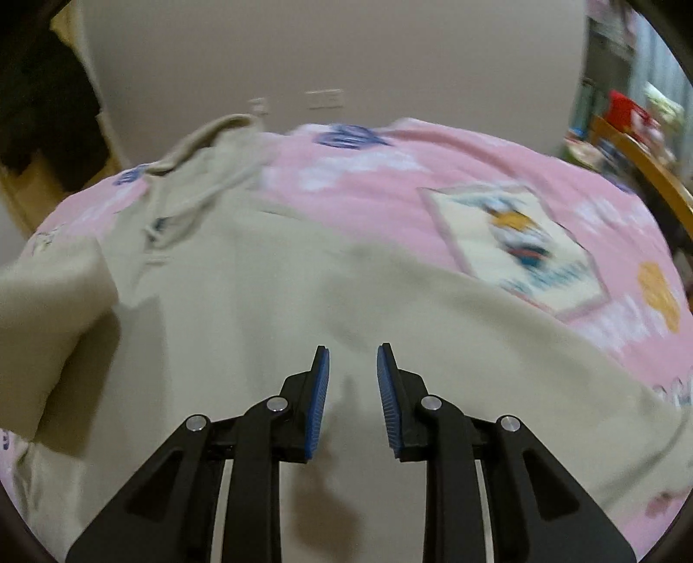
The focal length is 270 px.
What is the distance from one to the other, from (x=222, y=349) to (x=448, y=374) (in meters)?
0.161

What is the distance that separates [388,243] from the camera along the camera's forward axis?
0.231 meters

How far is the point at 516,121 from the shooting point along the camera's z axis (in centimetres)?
92.4

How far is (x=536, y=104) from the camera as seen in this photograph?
2.629 feet

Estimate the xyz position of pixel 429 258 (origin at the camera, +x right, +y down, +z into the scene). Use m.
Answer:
(0.072, -0.024, 0.225)

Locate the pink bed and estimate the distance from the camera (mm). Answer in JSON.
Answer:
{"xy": [433, 173], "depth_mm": 299}

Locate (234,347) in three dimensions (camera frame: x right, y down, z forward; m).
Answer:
(-0.082, 0.044, 0.175)

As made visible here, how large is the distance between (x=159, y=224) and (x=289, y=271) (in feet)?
0.750

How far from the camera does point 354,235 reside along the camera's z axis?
22.7 centimetres

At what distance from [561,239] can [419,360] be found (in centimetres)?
22.4

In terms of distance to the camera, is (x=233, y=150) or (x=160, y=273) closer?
(x=160, y=273)

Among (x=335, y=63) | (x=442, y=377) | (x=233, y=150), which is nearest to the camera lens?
(x=442, y=377)

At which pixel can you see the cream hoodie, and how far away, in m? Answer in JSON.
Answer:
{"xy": [260, 312], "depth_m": 0.187}

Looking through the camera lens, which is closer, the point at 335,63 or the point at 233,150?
the point at 233,150

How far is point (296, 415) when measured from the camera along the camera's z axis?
0.247ft

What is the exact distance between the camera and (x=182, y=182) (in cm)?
33.0

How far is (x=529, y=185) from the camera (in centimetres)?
27.5

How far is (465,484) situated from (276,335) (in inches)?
5.94

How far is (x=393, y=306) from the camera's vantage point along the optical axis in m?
0.192
